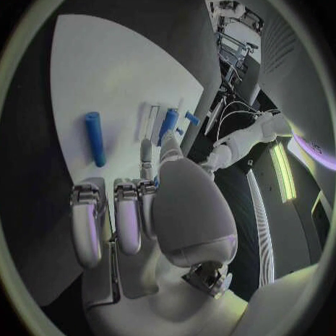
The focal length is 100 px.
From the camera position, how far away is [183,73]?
16.0cm

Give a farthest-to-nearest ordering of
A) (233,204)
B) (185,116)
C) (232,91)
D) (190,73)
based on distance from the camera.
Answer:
(233,204)
(232,91)
(185,116)
(190,73)

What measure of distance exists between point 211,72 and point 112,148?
38.7cm

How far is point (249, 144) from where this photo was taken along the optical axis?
360 mm

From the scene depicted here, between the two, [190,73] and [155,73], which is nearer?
[155,73]

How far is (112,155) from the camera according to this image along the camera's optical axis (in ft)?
0.411

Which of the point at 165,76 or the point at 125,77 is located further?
the point at 165,76

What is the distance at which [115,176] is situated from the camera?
15.4 centimetres

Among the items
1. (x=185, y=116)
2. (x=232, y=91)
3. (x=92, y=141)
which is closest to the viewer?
(x=92, y=141)

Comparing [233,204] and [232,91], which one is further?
[233,204]

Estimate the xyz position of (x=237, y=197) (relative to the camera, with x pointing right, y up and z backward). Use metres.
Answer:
(1.410, -0.473, -1.642)

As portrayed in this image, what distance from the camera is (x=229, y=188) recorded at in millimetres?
1722

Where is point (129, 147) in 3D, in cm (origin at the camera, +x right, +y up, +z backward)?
(-6.1, 2.7, -14.8)

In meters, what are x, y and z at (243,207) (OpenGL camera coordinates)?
(1.462, -0.613, -1.515)

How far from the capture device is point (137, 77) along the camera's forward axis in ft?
0.301

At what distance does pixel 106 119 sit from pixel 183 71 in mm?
162

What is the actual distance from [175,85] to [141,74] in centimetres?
8.7

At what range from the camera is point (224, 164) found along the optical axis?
378 mm

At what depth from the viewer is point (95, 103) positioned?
2.70 inches

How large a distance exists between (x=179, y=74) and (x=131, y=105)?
0.111 meters

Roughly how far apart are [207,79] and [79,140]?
0.393 m

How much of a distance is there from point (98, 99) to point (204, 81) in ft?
1.095

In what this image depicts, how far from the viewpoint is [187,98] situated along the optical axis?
0.229 meters
